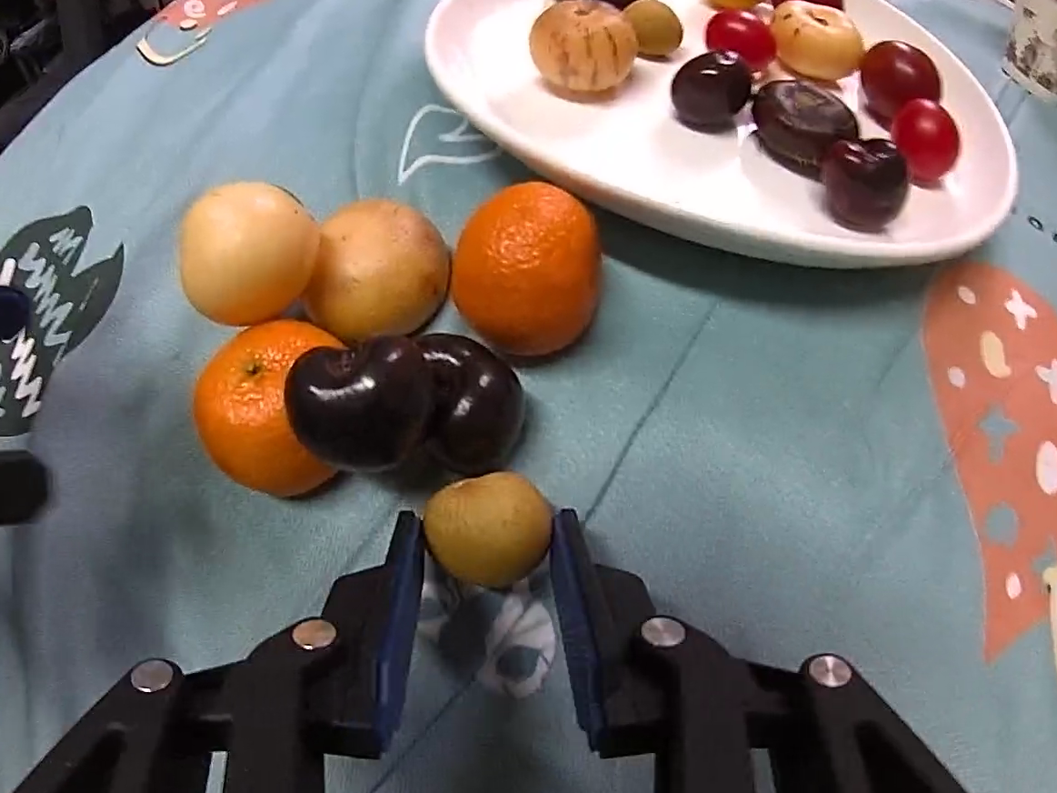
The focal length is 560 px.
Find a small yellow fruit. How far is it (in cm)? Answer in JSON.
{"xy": [490, 525], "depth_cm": 10.9}
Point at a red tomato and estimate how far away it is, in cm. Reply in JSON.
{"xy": [924, 131], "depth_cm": 14.4}
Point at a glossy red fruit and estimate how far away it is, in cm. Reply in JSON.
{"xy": [737, 33], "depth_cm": 18.0}
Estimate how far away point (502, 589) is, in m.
0.129
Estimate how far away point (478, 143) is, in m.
0.198
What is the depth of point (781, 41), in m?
0.183
